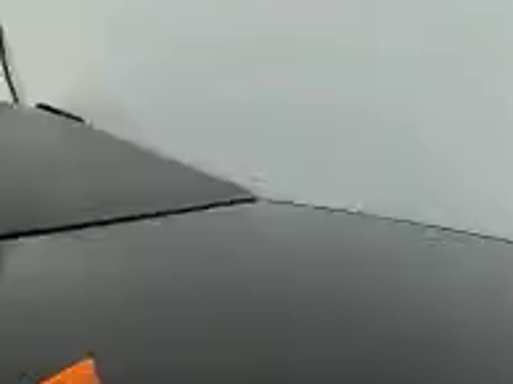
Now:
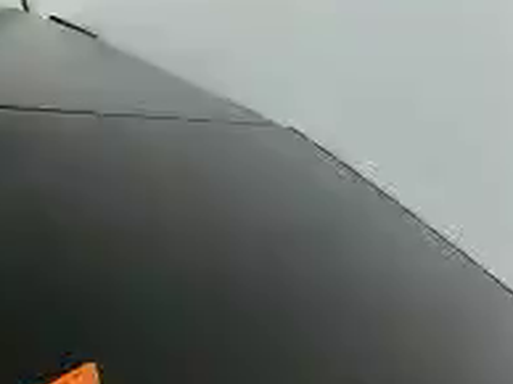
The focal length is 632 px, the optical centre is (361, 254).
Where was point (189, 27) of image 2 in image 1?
[171, 108]
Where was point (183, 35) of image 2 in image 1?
[166, 115]
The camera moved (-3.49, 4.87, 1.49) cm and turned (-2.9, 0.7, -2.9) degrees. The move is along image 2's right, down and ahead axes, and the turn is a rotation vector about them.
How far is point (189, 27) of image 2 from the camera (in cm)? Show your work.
Match in image 1: (171, 108)
Lens distortion: small
Without the rotation = (171, 108) rotated by (2.9, -0.7, 2.9) degrees = (169, 63)
Parallax in y = 63 - 27 = 36 px
Pixels from centre = 63 - 254 = -191 px
Depth = (focal length × move down - pixels from centre × move ahead) / parallax = (632 × 4.87 - (-191) × 1.49) / 36 = (3077.84 - (-284.59)) / 36 = 3362.43 / 36 = 93.4 cm
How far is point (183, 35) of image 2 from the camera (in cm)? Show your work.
Match in image 1: (166, 115)
Lens distortion: small
Without the rotation = (166, 115) rotated by (2.9, -0.7, 2.9) degrees = (163, 70)
Parallax in y = 70 - 35 = 35 px
Pixels from centre = 70 - 254 = -184 px
Depth = (focal length × move down - pixels from centre × move ahead) / parallax = (632 × 4.87 - (-184) × 1.49) / 35 = (3077.84 - (-274.16)) / 35 = 3352 / 35 = 95.8 cm
